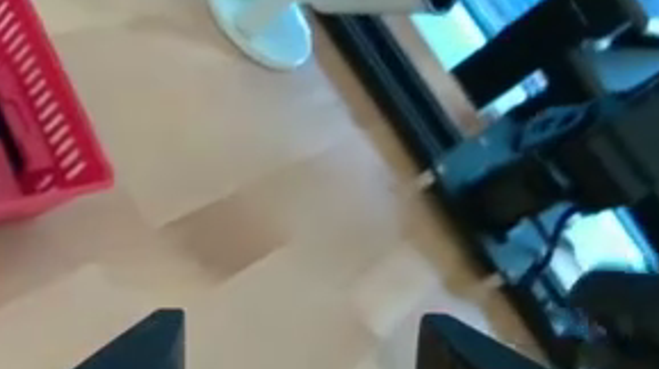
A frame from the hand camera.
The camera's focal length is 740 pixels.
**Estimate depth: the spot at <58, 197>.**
About 13 inches

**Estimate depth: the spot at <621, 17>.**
About 37 inches

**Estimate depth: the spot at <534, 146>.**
About 25 inches

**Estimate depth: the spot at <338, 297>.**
About 20 inches

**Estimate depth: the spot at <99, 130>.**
About 17 inches

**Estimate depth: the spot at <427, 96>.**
About 29 inches

